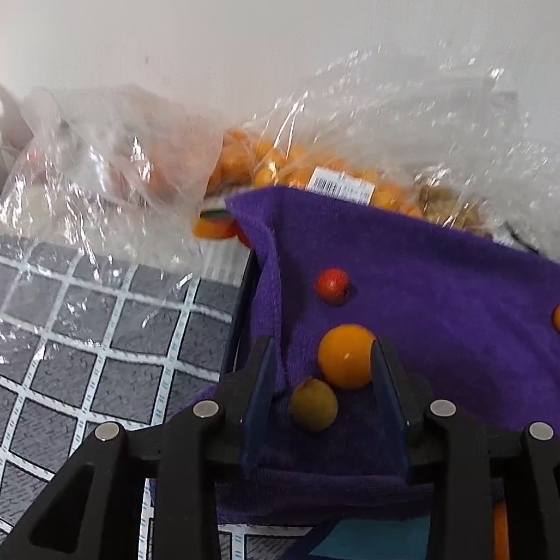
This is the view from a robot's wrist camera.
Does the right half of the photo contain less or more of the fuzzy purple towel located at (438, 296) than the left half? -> More.
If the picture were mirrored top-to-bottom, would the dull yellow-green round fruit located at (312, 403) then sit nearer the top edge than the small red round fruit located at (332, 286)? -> Yes.
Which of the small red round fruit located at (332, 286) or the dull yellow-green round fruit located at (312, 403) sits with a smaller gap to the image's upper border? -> The small red round fruit.
